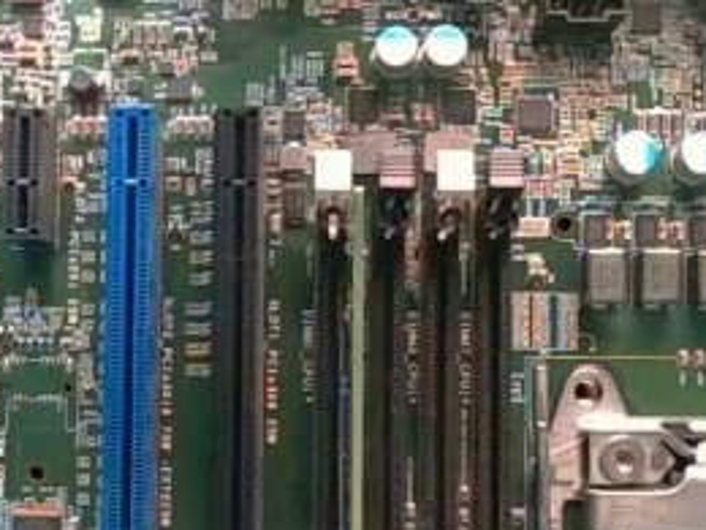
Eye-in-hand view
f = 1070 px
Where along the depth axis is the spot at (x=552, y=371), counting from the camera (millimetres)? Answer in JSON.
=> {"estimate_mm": 210}
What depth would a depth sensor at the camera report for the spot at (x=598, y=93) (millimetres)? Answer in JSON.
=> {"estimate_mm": 217}
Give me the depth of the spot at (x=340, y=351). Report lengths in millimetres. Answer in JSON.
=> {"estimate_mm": 209}
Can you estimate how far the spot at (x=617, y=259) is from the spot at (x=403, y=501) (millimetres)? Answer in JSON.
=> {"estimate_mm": 62}
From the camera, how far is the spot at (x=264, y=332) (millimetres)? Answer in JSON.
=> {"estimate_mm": 210}
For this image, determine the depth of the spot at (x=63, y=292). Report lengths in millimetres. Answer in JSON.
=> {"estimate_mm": 211}
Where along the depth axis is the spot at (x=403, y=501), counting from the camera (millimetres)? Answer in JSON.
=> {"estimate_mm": 205}
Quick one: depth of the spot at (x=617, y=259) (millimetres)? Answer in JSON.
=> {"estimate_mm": 208}
